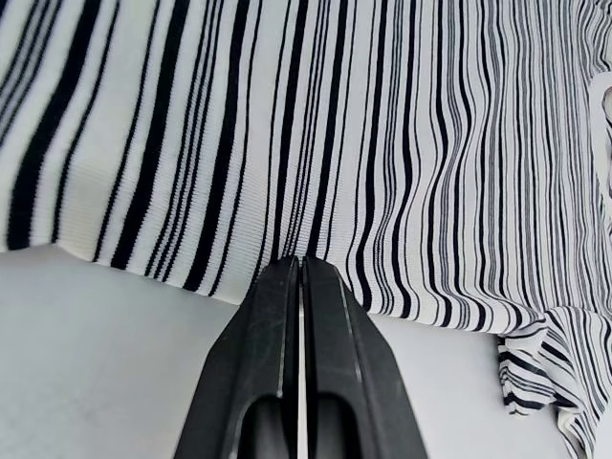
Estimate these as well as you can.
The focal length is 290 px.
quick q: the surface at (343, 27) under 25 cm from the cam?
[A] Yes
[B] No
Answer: A
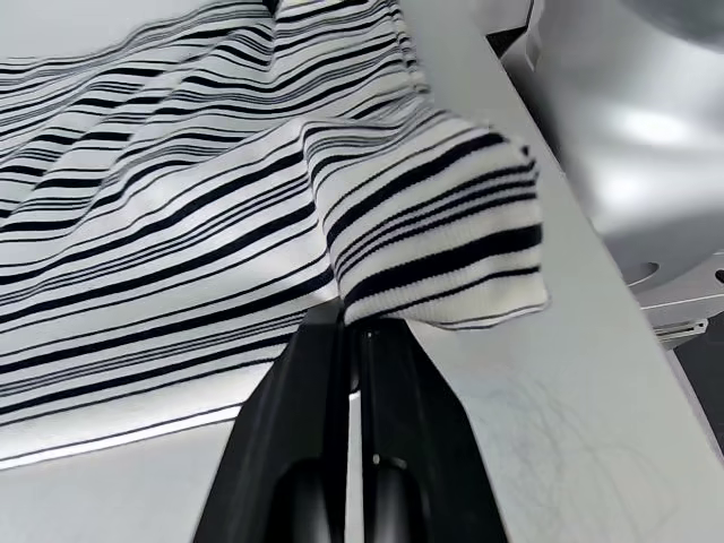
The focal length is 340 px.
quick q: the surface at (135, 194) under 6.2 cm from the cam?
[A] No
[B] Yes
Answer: A
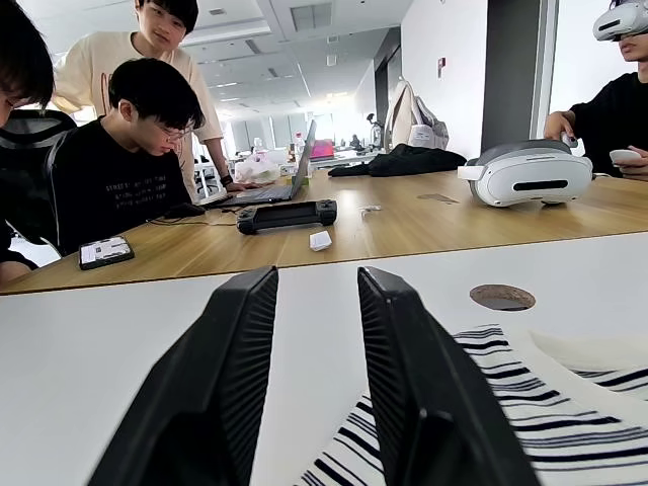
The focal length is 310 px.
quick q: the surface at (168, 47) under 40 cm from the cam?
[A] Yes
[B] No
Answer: B
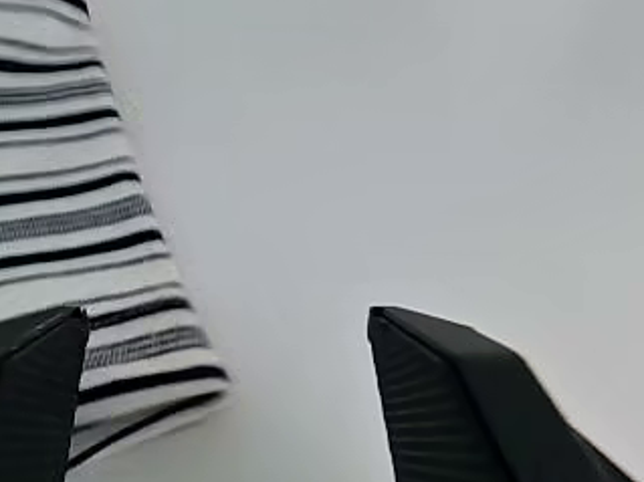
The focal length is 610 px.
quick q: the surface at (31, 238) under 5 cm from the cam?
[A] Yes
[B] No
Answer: B
